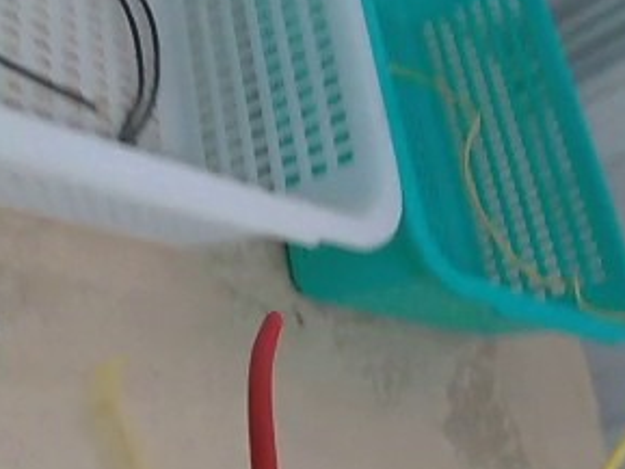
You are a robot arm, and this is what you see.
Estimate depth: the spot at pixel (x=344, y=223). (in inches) 13.2 inches.
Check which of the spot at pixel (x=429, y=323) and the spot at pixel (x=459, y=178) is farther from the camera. The spot at pixel (x=459, y=178).
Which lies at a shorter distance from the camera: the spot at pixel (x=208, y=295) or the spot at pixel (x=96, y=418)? The spot at pixel (x=96, y=418).
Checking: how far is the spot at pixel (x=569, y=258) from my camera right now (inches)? 23.0 inches.
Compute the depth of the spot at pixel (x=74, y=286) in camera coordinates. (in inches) 14.0 inches.
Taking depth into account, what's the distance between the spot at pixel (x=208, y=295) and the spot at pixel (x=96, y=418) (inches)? 3.8 inches.
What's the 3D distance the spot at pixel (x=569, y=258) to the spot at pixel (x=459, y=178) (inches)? 4.1 inches.
